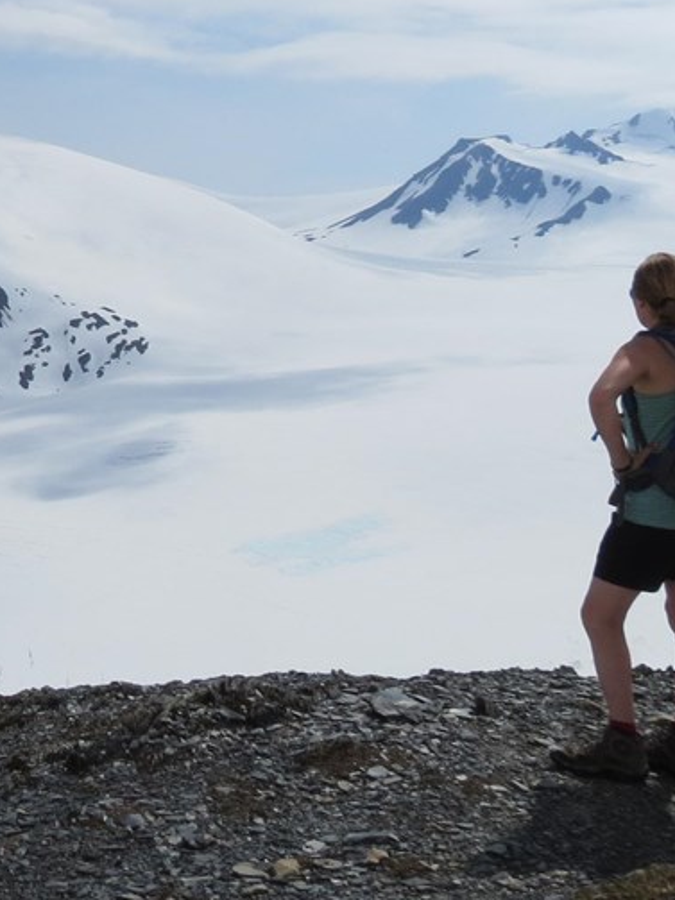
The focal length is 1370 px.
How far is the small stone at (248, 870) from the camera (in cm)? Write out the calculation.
Edge pixels: (232, 873), (268, 874)
True span: about 17.3 cm
Span in pixels = sqrt((268 - 232)^2 + (874 - 873)^2) = 36 px
Distance = focal length * true span / span in pixels = 1370 * 17.3 / 36 = 658.4 cm
